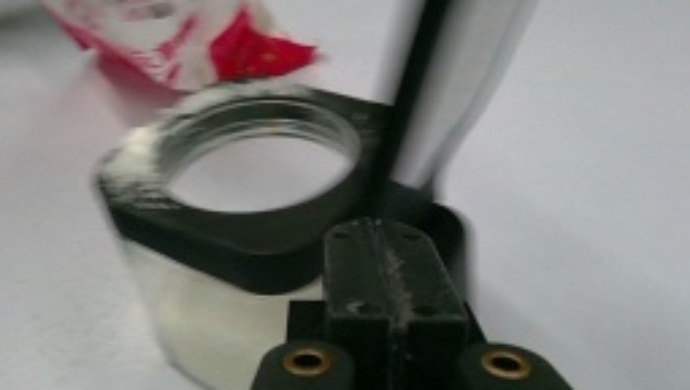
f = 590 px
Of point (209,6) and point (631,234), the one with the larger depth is point (209,6).
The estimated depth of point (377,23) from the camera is 40.9 centimeters.
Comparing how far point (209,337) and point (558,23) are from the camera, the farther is point (558,23).
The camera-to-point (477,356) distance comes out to 7.2 centimeters.
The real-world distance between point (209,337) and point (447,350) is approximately 11.0 centimeters.
